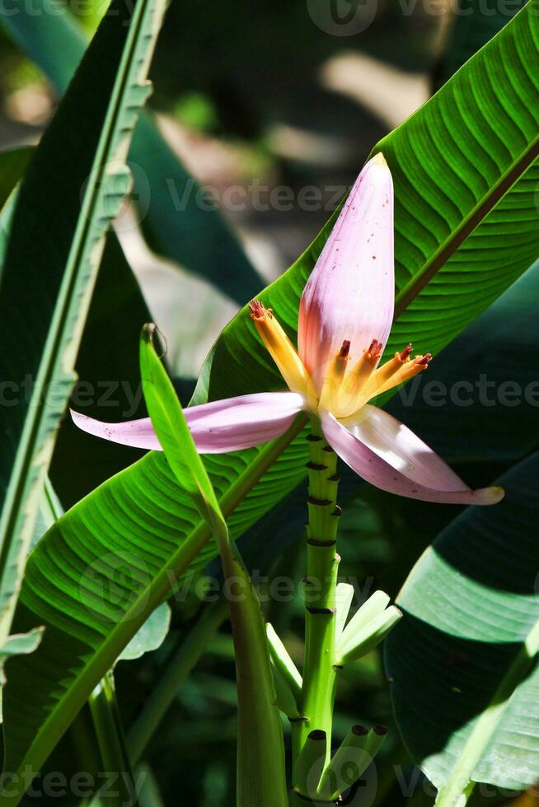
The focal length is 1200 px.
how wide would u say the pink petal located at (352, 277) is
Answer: Just about 4.2 centimetres.
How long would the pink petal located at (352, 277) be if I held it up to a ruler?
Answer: It comes to about 12.5 centimetres.
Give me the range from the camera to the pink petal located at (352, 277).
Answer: 62.1 centimetres.
